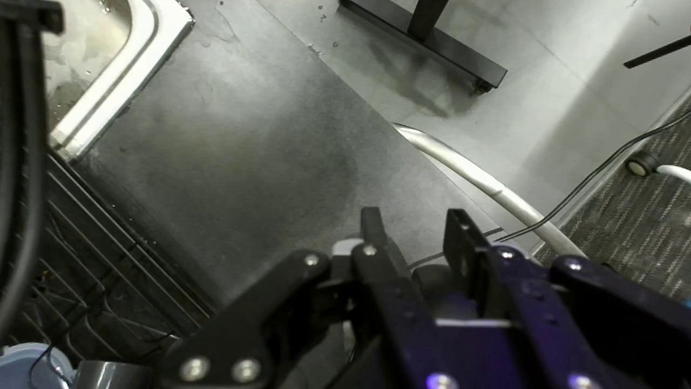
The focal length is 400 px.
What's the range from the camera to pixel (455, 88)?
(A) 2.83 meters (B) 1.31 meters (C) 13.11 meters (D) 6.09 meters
(B) 1.31 meters
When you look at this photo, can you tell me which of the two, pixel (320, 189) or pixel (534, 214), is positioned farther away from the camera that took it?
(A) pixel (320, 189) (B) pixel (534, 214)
(B) pixel (534, 214)
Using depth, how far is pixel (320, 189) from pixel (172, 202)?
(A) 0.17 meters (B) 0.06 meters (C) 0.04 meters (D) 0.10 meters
(A) 0.17 meters
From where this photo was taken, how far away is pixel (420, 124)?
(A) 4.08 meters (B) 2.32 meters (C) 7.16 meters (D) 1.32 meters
(D) 1.32 meters
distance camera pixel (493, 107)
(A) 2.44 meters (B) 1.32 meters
(B) 1.32 meters
